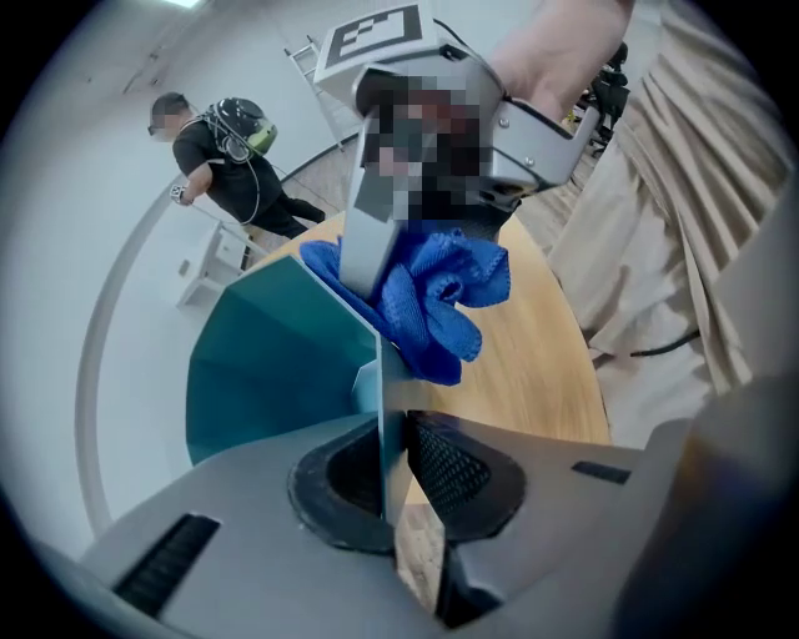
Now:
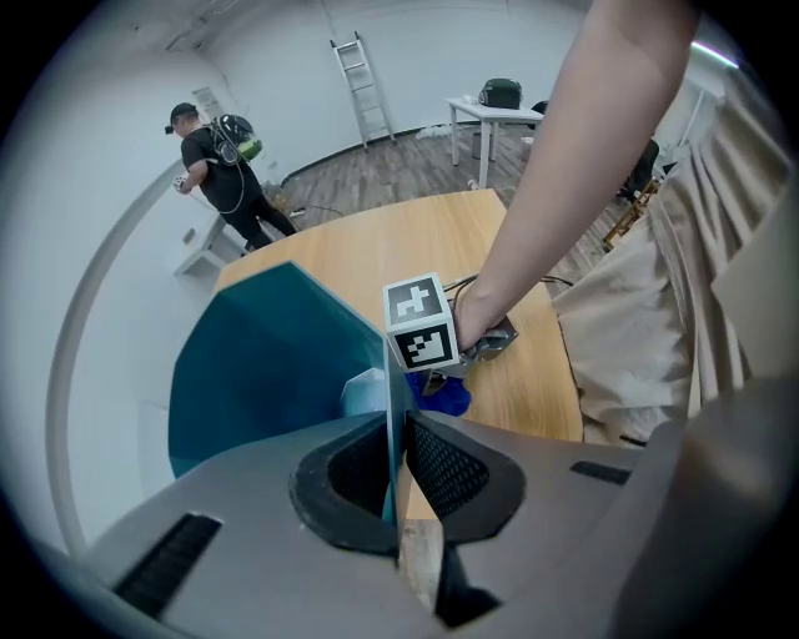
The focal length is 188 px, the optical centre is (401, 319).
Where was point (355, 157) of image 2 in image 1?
[332, 159]
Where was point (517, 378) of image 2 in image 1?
[525, 348]
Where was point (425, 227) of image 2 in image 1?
hidden
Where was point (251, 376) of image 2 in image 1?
[259, 384]
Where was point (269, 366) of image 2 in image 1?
[274, 372]
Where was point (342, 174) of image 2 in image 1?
[322, 177]
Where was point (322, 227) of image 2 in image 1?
[310, 233]
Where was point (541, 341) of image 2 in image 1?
[544, 307]
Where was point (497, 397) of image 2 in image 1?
[508, 370]
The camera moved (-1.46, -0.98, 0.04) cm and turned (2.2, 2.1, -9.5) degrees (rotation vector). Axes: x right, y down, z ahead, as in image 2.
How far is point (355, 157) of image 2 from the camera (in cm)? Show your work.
Match in image 1: (332, 159)
Lens distortion: too large to triangulate
Estimated depth ≈ 261.0 cm
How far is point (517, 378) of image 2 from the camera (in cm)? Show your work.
Match in image 1: (525, 348)
Lens distortion: too large to triangulate
Estimated depth ≈ 32.8 cm
